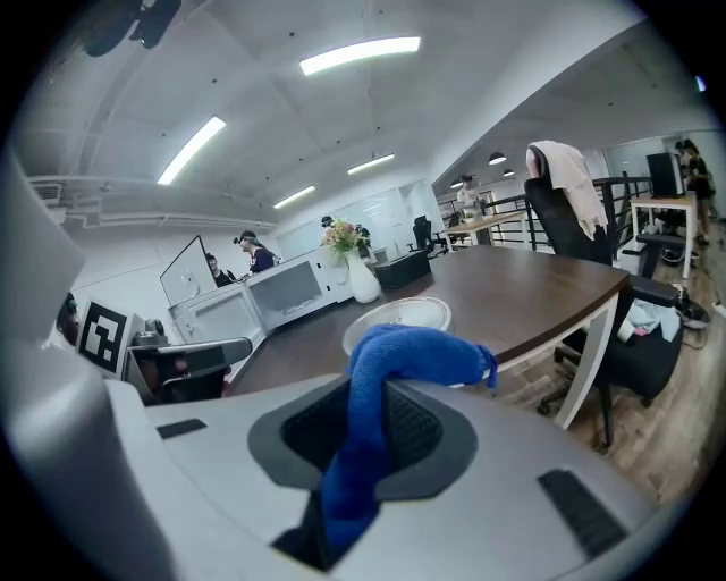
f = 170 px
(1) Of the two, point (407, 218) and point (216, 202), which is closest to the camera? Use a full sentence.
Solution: Weighing point (407, 218) against point (216, 202) for camera distance, the nearer is point (216, 202).
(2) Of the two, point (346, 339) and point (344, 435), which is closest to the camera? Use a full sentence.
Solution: Weighing point (346, 339) against point (344, 435) for camera distance, the nearer is point (344, 435).
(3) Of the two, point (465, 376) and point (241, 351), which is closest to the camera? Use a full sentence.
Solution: Weighing point (465, 376) against point (241, 351) for camera distance, the nearer is point (465, 376).
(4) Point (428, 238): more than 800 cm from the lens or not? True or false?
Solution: false
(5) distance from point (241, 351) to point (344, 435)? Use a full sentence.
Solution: The direct distance between point (241, 351) and point (344, 435) works out to 15.1 cm.
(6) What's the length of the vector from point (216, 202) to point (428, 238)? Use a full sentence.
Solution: From point (216, 202) to point (428, 238) it is 521.6 cm.
